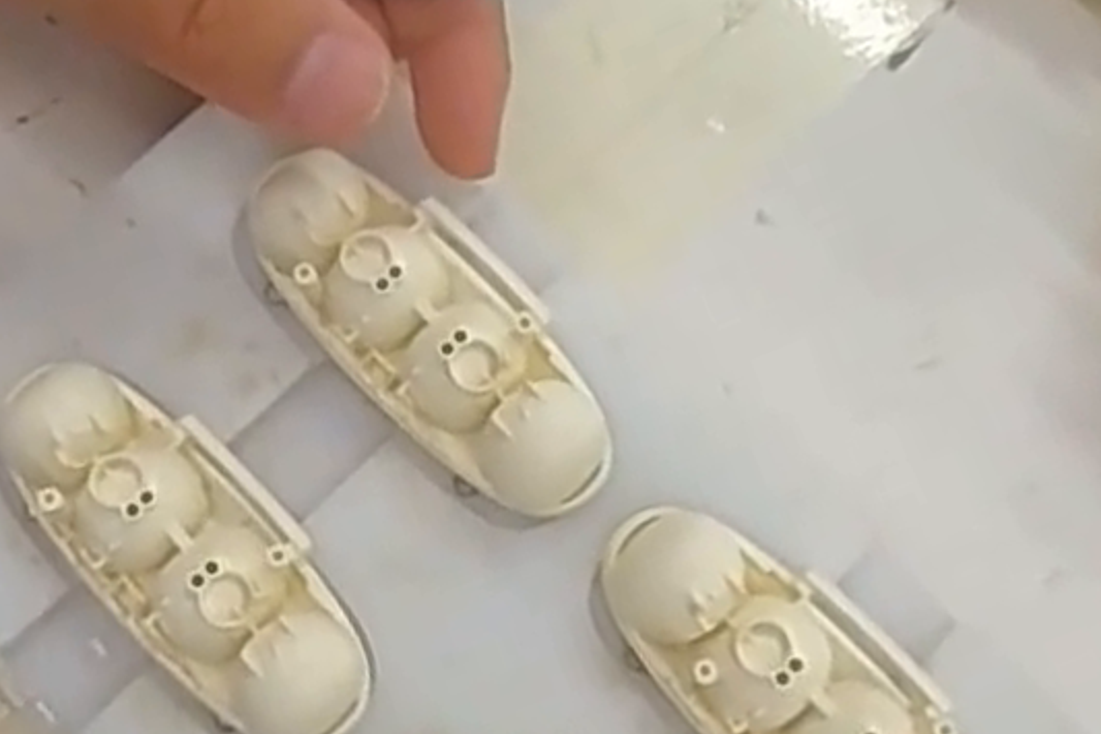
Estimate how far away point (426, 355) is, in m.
0.205
